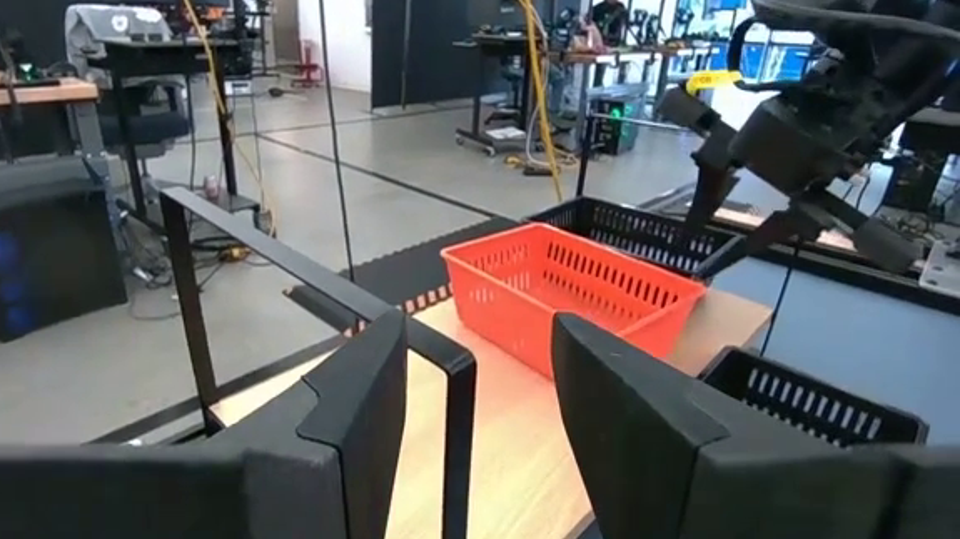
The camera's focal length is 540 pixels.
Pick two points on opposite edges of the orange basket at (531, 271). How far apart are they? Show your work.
Real size ≈ 17.0 cm
Opposite edges: (447, 261), (672, 349)
Size in pixels = √((672 − 447)² + (349 − 261)²) = 242 px
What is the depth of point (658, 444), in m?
0.065
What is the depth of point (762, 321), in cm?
43.4
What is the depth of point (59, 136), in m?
2.125
